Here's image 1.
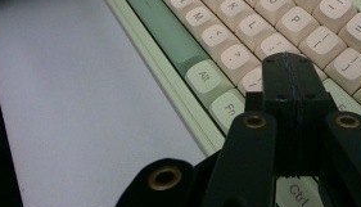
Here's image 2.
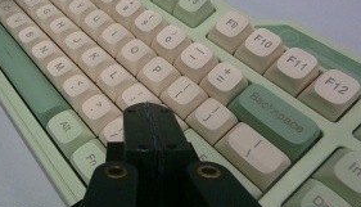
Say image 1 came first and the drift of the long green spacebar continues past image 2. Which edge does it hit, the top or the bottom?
the bottom
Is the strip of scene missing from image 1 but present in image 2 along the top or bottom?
top
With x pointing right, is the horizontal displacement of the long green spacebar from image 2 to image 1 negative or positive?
positive
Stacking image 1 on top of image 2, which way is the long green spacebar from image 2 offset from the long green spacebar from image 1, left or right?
left
